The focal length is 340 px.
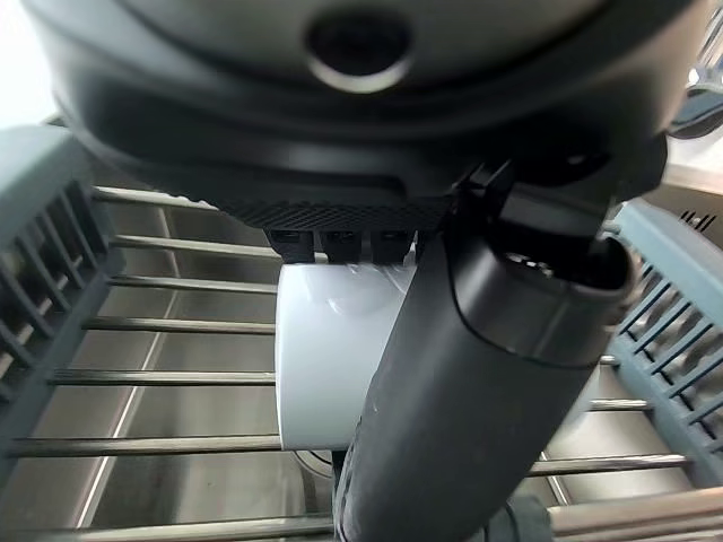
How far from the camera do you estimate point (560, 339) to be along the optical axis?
0.07 meters

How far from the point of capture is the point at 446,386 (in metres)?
0.08

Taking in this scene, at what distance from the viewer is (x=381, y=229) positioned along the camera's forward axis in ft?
0.32

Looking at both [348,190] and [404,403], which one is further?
[404,403]

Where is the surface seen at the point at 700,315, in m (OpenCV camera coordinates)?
(0.199, 0.018, 0.210)

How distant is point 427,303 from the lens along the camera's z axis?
0.272ft

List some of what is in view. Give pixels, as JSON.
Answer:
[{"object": "cup", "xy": [321, 360]}]

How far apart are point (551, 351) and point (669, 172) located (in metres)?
0.41

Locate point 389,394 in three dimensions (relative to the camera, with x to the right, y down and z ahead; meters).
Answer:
(0.003, 0.031, 0.098)

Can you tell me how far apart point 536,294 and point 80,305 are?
0.23 meters

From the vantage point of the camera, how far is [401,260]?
119mm

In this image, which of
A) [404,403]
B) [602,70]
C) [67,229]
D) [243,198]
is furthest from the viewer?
[67,229]

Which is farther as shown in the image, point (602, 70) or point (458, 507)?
point (458, 507)

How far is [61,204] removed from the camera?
0.17 meters

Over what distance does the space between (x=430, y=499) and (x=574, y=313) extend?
0.232 feet

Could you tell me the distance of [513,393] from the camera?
3.02 inches

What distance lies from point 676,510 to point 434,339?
0.388 feet

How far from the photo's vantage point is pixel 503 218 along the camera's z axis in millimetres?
67
